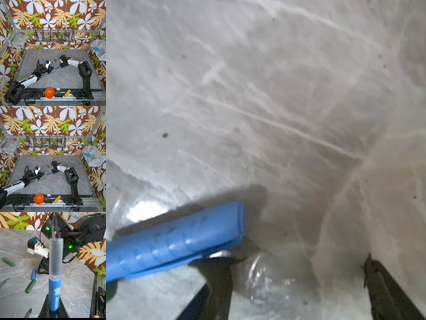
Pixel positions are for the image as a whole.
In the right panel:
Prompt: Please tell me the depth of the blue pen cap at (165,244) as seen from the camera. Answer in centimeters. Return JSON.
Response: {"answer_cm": 9.1}

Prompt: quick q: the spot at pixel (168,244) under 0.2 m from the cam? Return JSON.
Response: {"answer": true}

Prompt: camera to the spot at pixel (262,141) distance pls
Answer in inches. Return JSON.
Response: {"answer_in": 3.6}

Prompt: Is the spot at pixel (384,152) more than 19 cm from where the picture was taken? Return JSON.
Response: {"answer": false}

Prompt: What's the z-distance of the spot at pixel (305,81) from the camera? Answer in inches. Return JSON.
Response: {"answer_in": 3.3}

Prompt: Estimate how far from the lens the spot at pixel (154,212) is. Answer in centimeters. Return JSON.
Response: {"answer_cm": 10.1}

